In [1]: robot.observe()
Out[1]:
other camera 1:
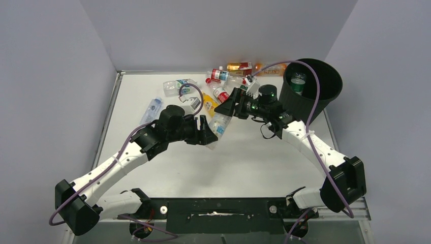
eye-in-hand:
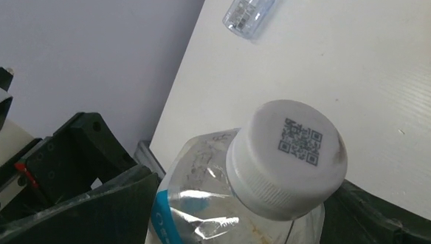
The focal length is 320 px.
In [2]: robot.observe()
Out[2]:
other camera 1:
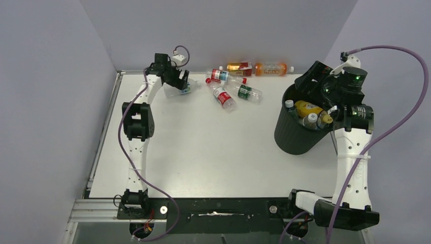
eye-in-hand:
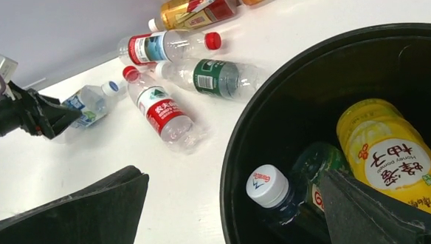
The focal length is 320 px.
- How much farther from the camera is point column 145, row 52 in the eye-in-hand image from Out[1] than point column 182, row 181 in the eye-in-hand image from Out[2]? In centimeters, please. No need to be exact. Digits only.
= 14
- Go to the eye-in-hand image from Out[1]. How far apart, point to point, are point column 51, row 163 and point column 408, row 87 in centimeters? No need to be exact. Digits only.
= 34
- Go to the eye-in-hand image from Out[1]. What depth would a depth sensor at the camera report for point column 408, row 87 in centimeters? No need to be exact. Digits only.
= 32
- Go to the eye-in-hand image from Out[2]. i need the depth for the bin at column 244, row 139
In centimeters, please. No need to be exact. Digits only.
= 26
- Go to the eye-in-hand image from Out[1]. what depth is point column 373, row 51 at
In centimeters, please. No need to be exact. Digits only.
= 36
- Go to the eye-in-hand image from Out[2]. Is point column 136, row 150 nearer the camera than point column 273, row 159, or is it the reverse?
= point column 273, row 159
